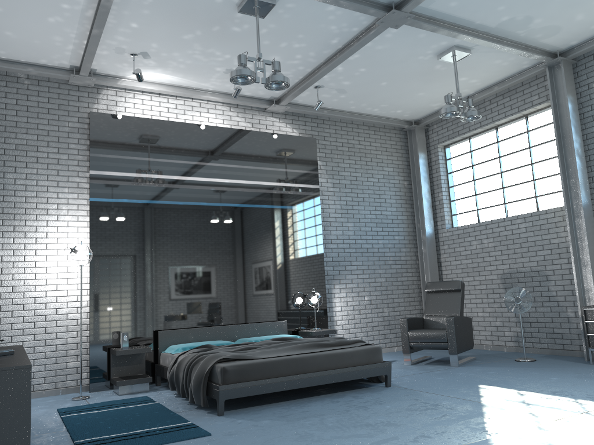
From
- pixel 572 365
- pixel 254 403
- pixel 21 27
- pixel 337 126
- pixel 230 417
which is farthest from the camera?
pixel 337 126

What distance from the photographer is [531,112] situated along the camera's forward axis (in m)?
7.62

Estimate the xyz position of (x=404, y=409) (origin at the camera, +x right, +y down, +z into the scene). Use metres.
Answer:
(0.91, 1.58, 4.33)

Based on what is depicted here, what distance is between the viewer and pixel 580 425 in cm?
356

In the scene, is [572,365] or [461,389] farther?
[572,365]

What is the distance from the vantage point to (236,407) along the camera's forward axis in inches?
189

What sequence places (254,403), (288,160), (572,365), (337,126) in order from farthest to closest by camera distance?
(337,126)
(288,160)
(572,365)
(254,403)

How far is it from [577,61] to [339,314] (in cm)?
490

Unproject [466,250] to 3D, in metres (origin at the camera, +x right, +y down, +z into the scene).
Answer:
(2.79, 0.45, 8.46)

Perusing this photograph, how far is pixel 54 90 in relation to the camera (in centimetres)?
658

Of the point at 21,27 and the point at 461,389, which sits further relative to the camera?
the point at 21,27

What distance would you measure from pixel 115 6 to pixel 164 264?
3158 mm

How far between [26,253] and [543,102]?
281 inches

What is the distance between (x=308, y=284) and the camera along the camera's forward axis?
778 cm

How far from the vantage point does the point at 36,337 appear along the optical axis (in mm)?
6061

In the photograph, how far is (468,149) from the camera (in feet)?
28.6

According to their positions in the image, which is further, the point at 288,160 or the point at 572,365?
the point at 288,160

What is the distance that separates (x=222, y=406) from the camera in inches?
176

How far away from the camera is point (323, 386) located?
5630mm

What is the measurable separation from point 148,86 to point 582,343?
22.0ft

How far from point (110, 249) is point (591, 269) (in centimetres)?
598

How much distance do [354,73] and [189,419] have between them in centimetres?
493

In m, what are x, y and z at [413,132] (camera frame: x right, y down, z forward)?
(2.11, -1.63, 9.33)
